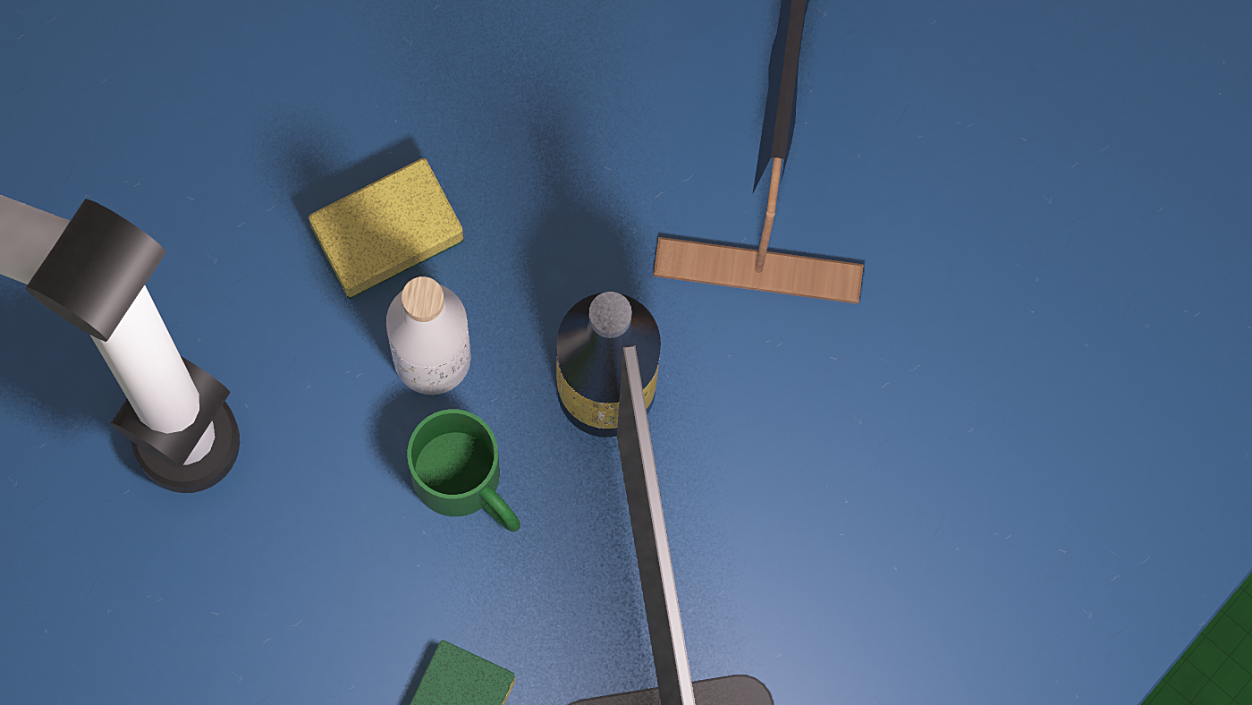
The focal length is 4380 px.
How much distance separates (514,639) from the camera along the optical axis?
10.953 ft

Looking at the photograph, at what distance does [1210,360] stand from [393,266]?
0.64 m

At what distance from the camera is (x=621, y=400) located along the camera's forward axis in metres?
3.06

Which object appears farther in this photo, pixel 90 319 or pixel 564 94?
pixel 564 94

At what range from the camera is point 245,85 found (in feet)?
11.21

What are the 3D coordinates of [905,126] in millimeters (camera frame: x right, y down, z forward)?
(218, -176, 3418)

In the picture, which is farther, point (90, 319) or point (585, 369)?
point (585, 369)

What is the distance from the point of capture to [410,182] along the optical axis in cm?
336.2

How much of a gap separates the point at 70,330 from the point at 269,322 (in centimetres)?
15.4

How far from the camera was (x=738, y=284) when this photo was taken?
133.12 inches

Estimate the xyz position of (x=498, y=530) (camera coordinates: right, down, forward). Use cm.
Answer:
(-9.8, 13.7, 335.4)

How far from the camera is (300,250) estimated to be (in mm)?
3393

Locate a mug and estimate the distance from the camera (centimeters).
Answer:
(458, 467), 335.9 centimeters

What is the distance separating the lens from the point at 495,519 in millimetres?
3331

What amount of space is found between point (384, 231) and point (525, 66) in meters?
0.18

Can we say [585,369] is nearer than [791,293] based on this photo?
Yes

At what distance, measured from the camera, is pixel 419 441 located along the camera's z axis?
130.62 inches

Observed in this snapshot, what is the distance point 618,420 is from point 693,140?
12.89 inches
